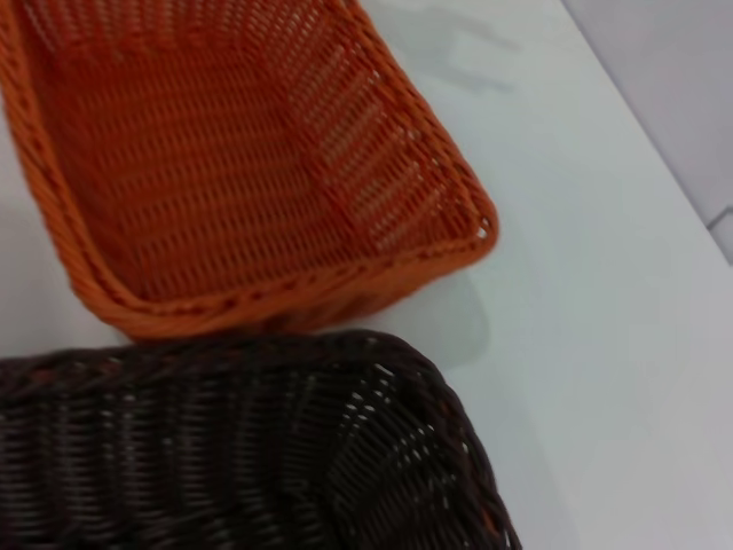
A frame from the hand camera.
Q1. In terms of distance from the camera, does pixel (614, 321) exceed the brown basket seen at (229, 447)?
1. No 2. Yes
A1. 2

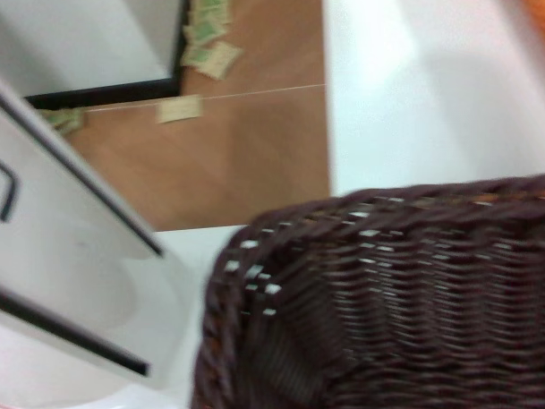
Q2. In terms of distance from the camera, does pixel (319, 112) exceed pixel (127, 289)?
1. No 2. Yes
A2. 2

